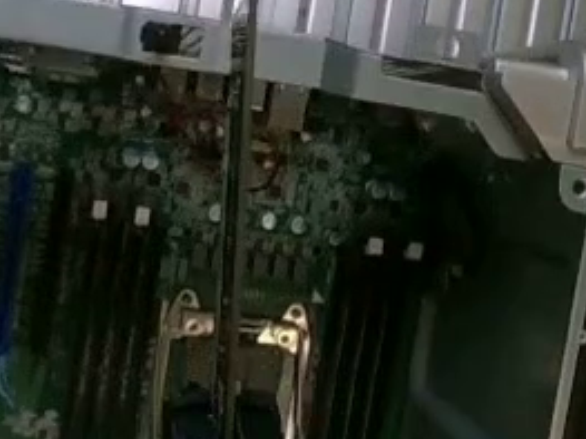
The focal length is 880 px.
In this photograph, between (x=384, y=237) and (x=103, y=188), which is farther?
(x=384, y=237)

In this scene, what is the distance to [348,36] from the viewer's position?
17.97 inches

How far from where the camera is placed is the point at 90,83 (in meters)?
0.414

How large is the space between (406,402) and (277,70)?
9.40 inches

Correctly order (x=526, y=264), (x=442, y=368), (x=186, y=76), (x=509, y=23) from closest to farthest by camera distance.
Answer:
(x=526, y=264) < (x=186, y=76) < (x=442, y=368) < (x=509, y=23)

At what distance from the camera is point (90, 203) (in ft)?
1.373

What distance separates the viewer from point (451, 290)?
445 mm

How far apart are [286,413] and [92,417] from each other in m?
0.098

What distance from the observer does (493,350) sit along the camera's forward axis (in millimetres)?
390

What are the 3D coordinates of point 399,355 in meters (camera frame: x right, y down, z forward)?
(0.053, 0.069, 0.465)

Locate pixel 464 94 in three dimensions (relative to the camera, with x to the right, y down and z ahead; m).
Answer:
(0.059, -0.044, 0.317)

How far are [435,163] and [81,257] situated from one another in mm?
185

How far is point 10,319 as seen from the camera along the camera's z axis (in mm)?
415

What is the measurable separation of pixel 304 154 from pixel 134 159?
8.5 centimetres

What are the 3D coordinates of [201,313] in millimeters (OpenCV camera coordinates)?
(-46, 46, 435)

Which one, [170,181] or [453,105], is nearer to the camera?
[453,105]

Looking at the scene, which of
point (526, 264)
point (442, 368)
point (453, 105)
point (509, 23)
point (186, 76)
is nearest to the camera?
point (453, 105)

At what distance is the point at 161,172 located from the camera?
0.427 metres

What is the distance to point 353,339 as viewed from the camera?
458mm

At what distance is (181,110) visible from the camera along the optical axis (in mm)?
425

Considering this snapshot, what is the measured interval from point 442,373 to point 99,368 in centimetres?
16.6

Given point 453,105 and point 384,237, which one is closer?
point 453,105

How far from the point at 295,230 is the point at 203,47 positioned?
6.89 inches
